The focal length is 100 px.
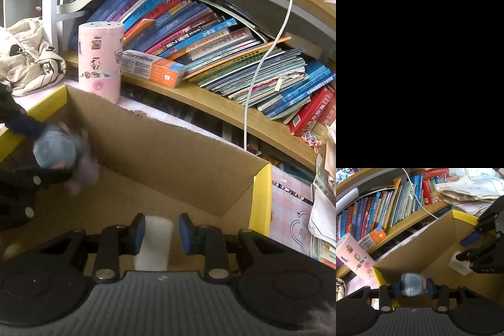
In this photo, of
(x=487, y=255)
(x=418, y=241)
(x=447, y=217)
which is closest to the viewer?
(x=487, y=255)

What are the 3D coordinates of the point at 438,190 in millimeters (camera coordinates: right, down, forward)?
(97, -311, 409)

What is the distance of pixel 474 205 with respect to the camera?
32.3cm

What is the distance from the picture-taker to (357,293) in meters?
0.072

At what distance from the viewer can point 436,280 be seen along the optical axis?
24.2cm

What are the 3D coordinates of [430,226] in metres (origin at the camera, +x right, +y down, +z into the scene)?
(0.023, -0.057, 0.208)

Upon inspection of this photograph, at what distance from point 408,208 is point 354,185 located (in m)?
0.282

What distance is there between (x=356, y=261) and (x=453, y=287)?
0.929ft

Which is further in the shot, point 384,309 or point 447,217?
point 447,217

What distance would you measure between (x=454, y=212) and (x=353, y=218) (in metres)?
0.374

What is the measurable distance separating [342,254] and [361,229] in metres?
0.181

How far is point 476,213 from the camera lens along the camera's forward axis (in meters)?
0.348

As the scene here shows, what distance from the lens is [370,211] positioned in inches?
13.34

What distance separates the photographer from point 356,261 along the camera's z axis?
0.809 ft

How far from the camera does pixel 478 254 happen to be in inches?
4.56

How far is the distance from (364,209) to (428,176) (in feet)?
1.201

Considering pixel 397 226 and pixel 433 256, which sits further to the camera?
pixel 397 226

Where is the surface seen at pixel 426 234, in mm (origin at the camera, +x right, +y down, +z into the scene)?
(13, -40, 210)

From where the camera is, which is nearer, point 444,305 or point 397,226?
point 444,305

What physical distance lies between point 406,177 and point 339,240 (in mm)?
430

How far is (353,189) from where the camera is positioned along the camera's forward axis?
0.636ft

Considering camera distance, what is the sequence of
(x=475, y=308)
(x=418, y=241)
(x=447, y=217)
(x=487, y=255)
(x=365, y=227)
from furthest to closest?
(x=365, y=227)
(x=447, y=217)
(x=418, y=241)
(x=487, y=255)
(x=475, y=308)

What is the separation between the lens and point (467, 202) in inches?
13.79
